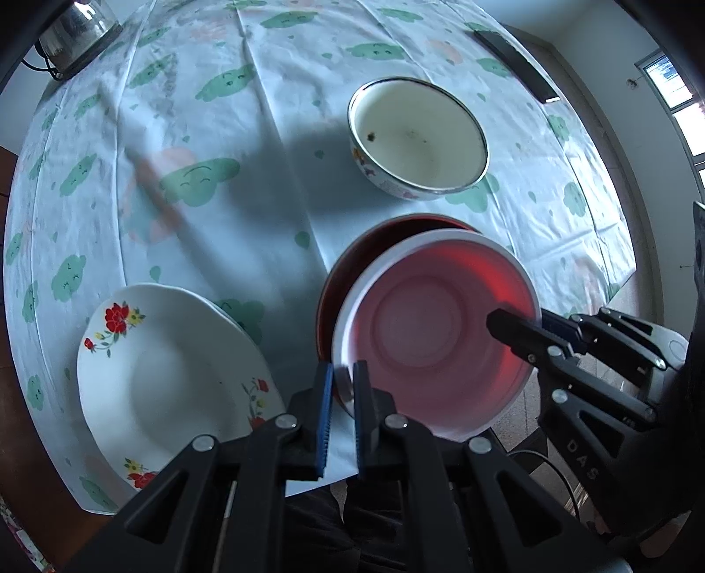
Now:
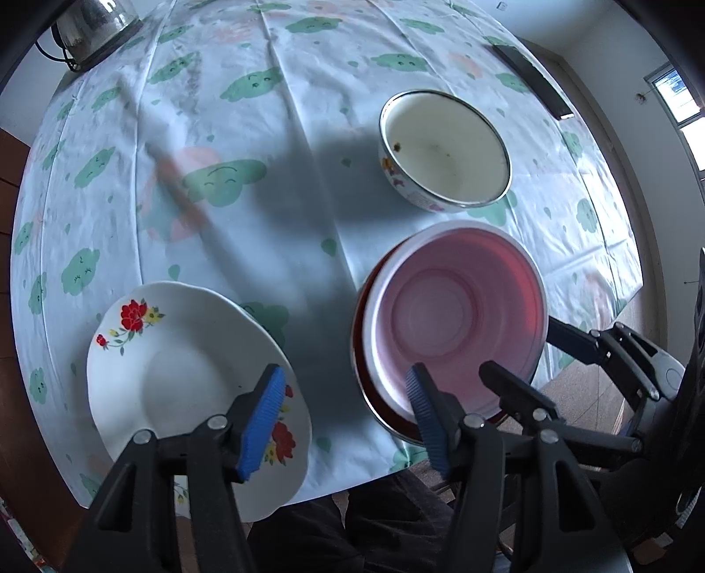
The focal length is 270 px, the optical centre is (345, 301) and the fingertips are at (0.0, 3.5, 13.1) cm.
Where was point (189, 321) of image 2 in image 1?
[169, 321]
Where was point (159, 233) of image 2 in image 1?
[140, 235]
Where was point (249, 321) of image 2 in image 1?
[225, 319]
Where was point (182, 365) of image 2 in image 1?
[164, 365]
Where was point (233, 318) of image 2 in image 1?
[209, 317]
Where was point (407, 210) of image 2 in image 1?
[381, 198]
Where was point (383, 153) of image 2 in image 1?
[353, 144]
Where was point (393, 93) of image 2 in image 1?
[364, 82]
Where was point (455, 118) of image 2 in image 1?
[430, 104]
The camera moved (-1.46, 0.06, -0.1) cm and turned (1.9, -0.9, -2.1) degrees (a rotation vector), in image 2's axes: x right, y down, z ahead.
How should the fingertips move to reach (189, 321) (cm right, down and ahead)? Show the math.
In image 1: (169, 321)
Lens distortion: too large to triangulate
Depth by eye ≈ 15.4 cm
Right of the camera ≈ -10.1 cm
Down from the camera ≈ 1.3 cm
From the fingertips = (right, down, depth) - fingertips = (-10.1, 1.3, 15.4) - (0.0, 3.5, 13.1) = (-10.1, -2.2, 2.3) cm
Would closing now pinch that exact spot? no
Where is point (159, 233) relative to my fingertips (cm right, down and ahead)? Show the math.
In image 1: (140, 235)
Lens distortion: too large to triangulate
Depth by eye ≈ 18.3 cm
Right of the camera ≈ -15.6 cm
Down from the camera ≈ -5.7 cm
From the fingertips = (right, down, depth) - fingertips = (-15.6, -5.7, 18.3) - (0.0, 3.5, 13.1) = (-15.6, -9.2, 5.2) cm
Would closing now pinch that exact spot? no
